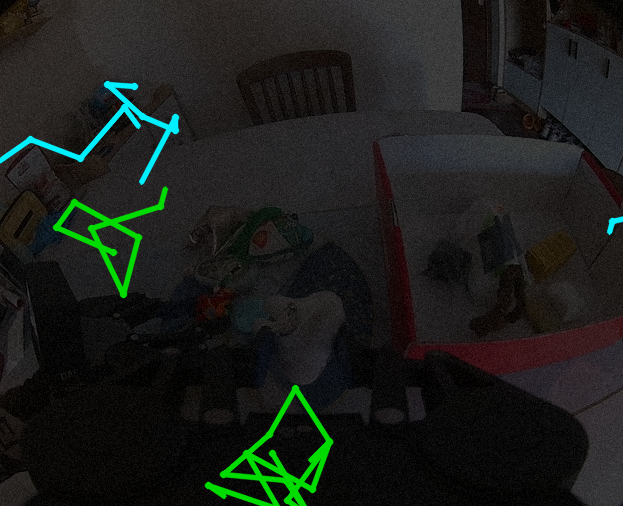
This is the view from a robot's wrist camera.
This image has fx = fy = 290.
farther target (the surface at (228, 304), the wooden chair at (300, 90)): The wooden chair at (300, 90)
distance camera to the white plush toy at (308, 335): 5.3 inches
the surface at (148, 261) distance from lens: 15.4 inches
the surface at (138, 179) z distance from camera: 22.6 inches
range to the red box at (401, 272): 6.8 inches
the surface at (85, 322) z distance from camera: 7.7 inches
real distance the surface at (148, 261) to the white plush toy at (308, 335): 13.9 inches
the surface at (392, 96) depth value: 42.7 inches
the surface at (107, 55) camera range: 32.2 inches
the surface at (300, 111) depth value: 43.8 inches
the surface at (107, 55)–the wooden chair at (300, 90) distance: 37.2 inches
